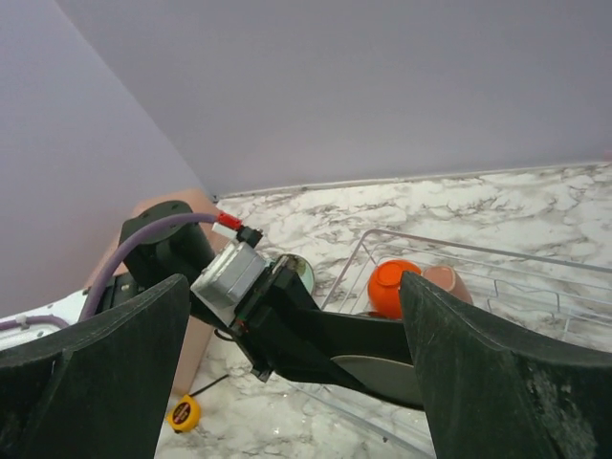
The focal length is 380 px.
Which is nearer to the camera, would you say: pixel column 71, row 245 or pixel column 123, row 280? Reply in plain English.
Going with pixel column 123, row 280.
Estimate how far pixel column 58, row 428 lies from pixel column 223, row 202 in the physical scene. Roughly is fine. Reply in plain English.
Somewhere around 114 cm.
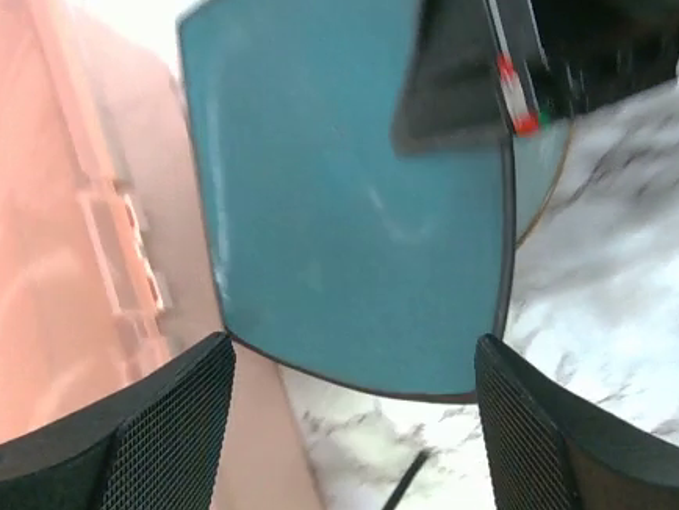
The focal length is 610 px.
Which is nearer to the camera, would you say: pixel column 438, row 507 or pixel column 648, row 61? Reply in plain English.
Going with pixel column 648, row 61.
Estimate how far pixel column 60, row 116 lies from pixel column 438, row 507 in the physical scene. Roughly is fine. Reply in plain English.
Somewhere around 30 cm.
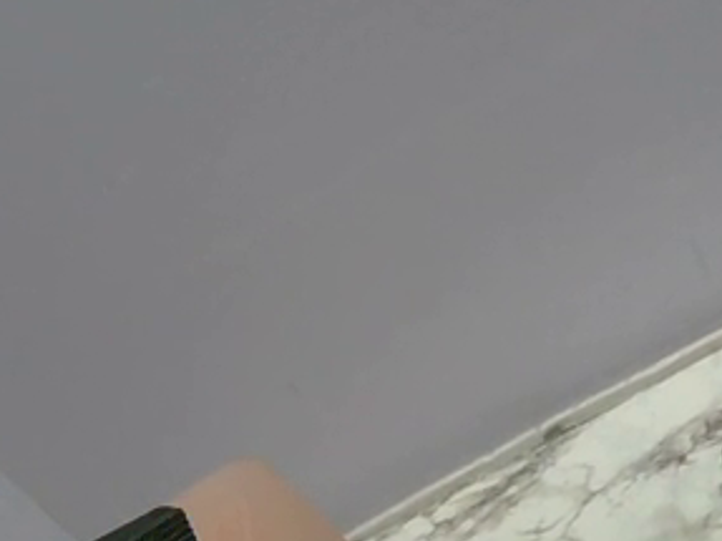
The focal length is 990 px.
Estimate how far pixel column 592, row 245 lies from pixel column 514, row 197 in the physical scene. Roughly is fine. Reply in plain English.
Somewhere around 7 cm.
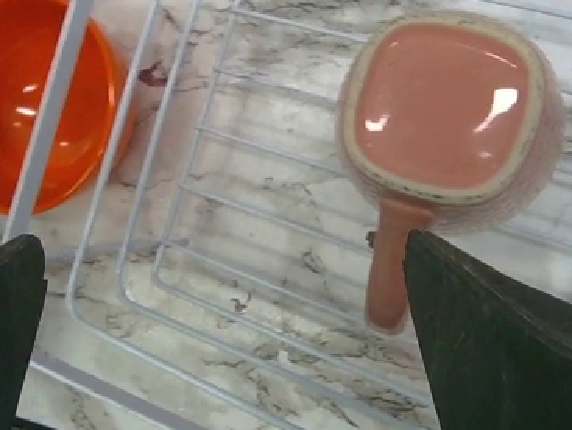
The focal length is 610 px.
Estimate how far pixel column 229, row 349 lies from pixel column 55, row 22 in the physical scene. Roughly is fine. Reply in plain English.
Somewhere around 19 cm.
